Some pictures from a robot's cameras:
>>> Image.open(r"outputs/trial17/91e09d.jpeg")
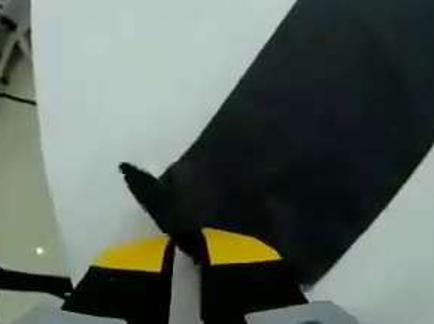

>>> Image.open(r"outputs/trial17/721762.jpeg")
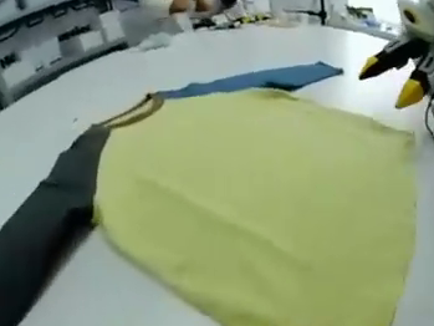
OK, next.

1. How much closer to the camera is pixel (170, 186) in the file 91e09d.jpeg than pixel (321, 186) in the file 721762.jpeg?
7.7 centimetres
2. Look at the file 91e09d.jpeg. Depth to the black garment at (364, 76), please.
approximately 14.5 centimetres
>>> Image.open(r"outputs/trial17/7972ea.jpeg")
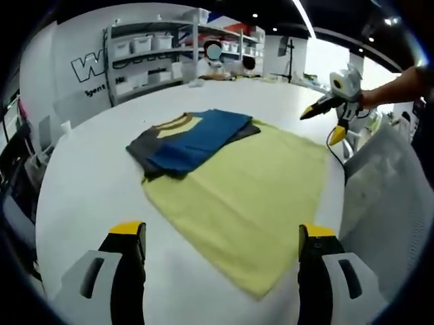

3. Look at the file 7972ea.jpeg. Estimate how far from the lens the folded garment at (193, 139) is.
approximately 32.5 centimetres
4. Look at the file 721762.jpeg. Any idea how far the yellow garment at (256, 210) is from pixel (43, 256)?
approximately 19.4 centimetres
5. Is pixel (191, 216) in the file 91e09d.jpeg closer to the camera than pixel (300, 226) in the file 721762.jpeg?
yes
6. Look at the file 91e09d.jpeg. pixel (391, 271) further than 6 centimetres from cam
yes
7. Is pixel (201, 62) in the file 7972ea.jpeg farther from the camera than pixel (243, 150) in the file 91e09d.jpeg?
yes
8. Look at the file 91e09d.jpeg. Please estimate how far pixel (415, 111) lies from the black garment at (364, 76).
approximately 3.3 centimetres
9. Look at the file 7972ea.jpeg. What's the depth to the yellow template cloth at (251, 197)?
approximately 20.5 centimetres
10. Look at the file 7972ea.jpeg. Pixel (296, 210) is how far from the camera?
approximately 18.2 centimetres
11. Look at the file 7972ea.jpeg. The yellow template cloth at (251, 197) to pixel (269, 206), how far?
approximately 3.1 centimetres
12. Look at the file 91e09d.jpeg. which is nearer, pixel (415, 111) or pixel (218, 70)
pixel (415, 111)
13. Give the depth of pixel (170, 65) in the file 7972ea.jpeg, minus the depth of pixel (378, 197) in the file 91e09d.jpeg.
183.1 centimetres
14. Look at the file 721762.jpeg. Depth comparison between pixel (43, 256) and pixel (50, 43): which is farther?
pixel (50, 43)
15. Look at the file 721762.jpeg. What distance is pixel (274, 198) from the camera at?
approximately 23.1 centimetres
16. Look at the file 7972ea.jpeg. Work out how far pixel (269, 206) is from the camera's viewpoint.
approximately 19.0 centimetres
